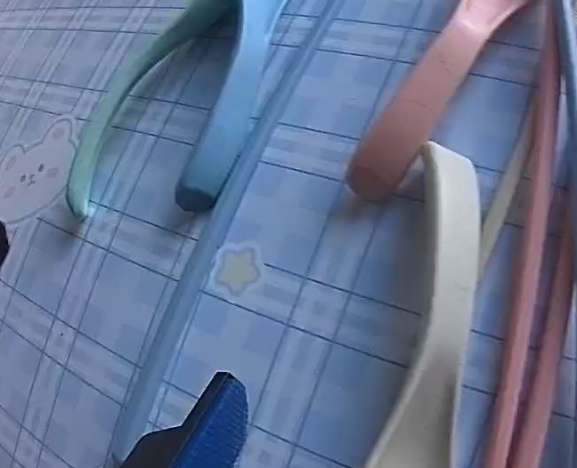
What's the camera's distance to pixel (458, 123)? Use a full sentence.
The estimated depth of pixel (458, 123) from the camera is 172 mm.
How far does the camera sit from pixel (372, 356)? Use a full sentence.
From where the picture was taken, pixel (372, 356) is about 159 mm away.
Determine the distance from pixel (77, 107) to pixel (277, 186). Use a full sentence.
Pixel (77, 107) and pixel (277, 186) sit about 129 mm from each other.
Camera-to-pixel (277, 186) range? Use a full sentence.
Seen from the camera, pixel (277, 186) lies at a depth of 191 mm.
